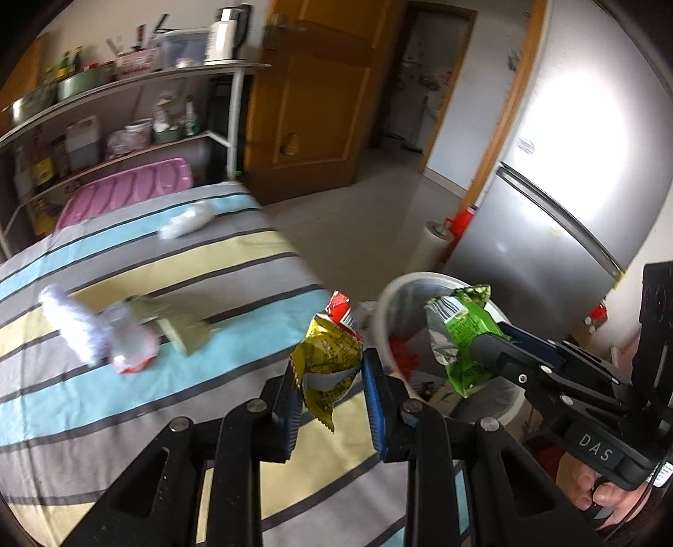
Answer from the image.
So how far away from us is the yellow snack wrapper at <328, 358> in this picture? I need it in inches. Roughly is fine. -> 4 in
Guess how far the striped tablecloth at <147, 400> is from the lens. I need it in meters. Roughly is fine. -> 0.14 m
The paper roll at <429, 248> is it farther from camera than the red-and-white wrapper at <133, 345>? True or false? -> true
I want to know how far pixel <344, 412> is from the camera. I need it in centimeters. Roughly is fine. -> 17 cm
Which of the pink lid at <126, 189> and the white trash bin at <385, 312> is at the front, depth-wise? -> the white trash bin
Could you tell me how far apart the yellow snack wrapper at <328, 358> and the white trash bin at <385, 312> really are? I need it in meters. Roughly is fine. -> 0.20 m
